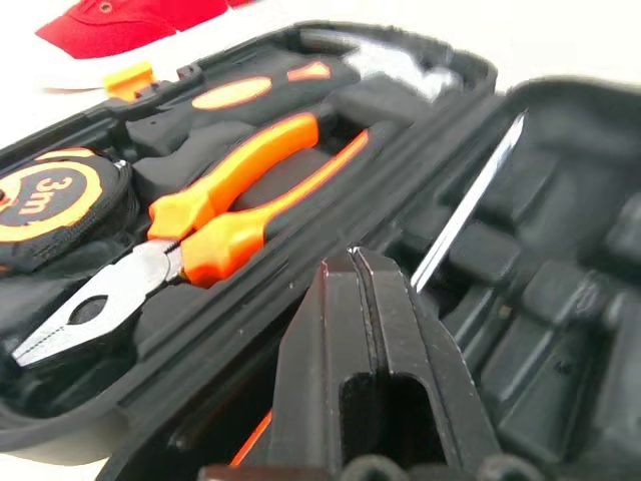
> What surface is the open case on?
It is on a plain white surface.
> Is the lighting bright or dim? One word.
Bright
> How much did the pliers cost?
Can't tell from the photo.
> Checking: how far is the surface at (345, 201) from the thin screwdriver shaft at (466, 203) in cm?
4.3 centimetres
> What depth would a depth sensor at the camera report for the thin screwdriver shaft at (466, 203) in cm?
13.6 centimetres
